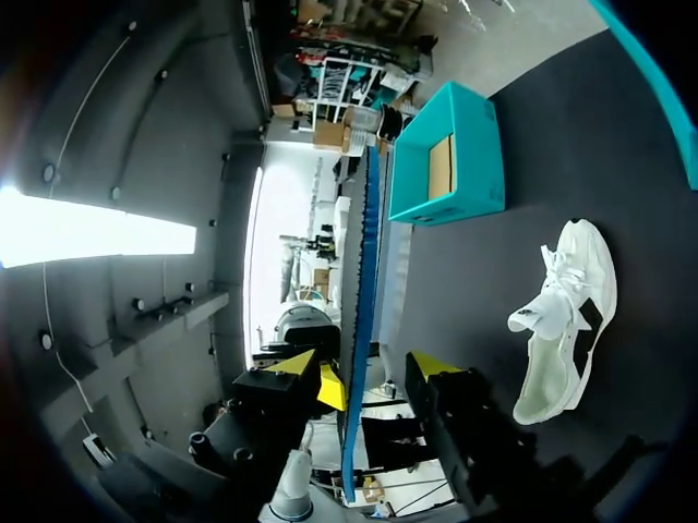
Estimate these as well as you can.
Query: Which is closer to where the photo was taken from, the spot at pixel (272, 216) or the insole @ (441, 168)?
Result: the insole @ (441, 168)
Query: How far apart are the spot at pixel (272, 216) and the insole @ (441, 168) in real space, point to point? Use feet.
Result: approximately 13.8ft
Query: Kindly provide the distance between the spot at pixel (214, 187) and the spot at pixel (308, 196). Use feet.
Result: approximately 6.5ft
